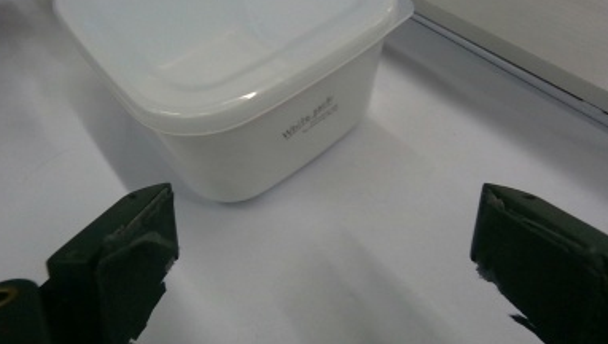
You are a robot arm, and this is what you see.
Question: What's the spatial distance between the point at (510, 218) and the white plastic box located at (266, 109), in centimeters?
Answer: Around 7.5 cm.

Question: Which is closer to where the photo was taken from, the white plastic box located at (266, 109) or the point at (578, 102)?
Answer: The white plastic box located at (266, 109).

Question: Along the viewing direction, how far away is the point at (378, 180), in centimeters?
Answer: Around 16.6 cm.

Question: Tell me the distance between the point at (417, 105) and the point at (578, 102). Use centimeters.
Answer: Around 7.9 cm.

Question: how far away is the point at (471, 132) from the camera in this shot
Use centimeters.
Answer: Around 18.0 cm.

